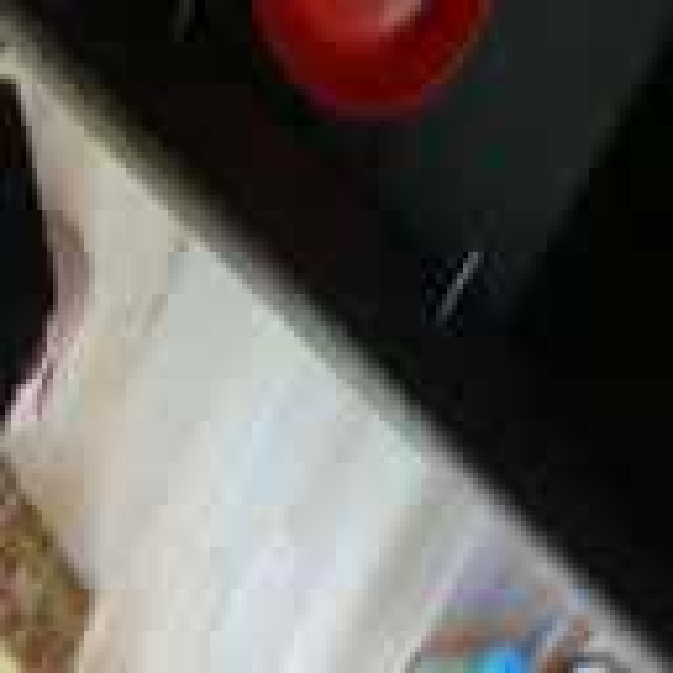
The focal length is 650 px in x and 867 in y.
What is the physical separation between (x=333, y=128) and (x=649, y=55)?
162mm

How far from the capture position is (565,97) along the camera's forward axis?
0.33 meters

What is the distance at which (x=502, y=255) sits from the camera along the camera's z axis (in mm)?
351

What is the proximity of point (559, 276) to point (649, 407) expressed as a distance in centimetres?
7.2

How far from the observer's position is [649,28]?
32.8cm

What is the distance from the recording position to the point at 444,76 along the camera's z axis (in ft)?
0.99

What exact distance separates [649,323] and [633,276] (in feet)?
0.08

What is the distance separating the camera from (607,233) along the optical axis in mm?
347

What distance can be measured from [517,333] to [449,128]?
91 mm

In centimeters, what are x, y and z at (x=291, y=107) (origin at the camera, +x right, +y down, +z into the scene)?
(-2.3, -8.6, 32.9)

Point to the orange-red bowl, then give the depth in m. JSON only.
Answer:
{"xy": [370, 39], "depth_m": 0.323}

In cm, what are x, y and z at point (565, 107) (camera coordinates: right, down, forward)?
(11.7, -8.7, 33.5)

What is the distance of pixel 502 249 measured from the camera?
1.149 ft

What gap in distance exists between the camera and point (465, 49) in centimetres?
30.0

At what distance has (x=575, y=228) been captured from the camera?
34.9 cm

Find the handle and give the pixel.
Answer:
(460, 276)
